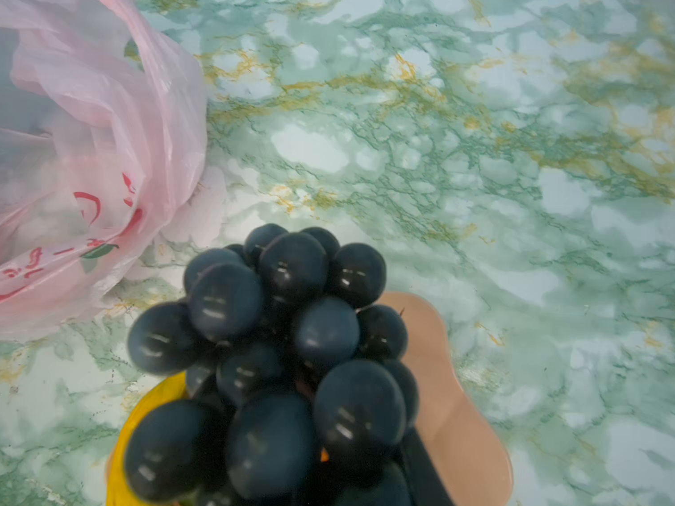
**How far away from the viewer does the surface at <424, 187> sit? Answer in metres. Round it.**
0.28

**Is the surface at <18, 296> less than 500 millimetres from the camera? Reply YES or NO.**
YES

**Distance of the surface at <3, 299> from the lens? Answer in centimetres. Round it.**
21

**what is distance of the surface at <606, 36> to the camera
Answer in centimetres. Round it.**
28

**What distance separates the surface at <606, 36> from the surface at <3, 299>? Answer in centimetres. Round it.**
54

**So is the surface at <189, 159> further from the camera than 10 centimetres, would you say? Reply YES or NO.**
YES

